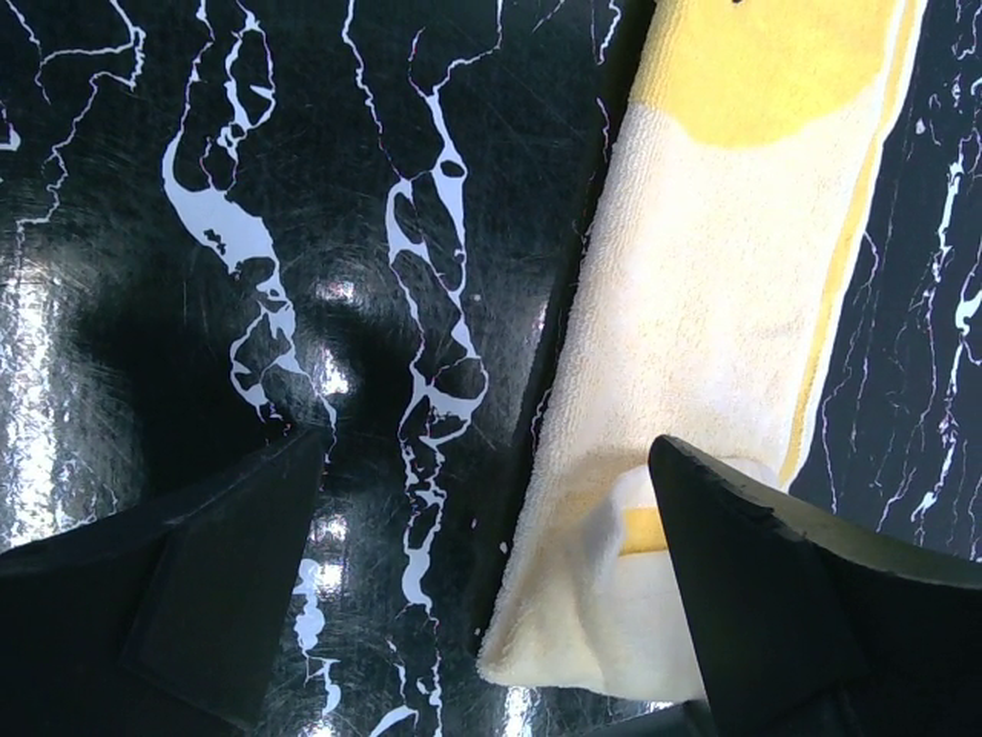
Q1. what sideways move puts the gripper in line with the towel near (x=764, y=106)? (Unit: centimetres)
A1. Right by 9.7 cm.

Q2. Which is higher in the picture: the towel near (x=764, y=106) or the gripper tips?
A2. The towel near (x=764, y=106).

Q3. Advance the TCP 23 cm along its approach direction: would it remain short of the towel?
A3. No.

